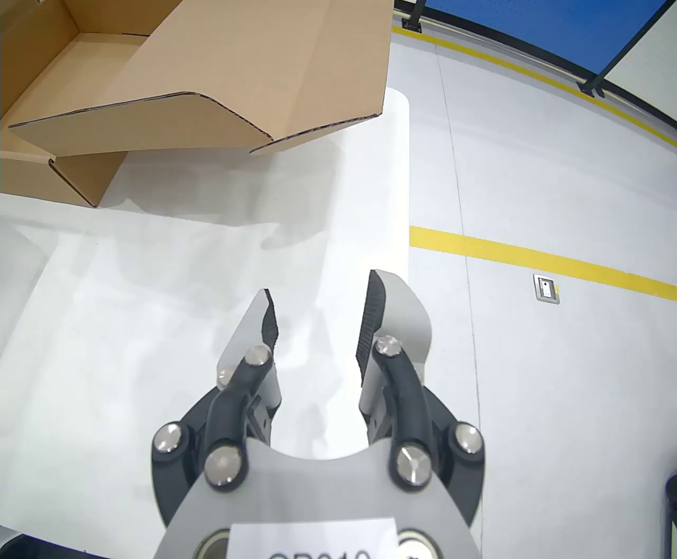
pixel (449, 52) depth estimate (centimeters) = 122.1
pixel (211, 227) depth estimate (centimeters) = 25.8
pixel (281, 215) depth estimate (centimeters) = 27.6
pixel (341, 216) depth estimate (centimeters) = 28.7
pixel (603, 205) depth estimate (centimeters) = 108.6
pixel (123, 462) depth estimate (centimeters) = 18.4
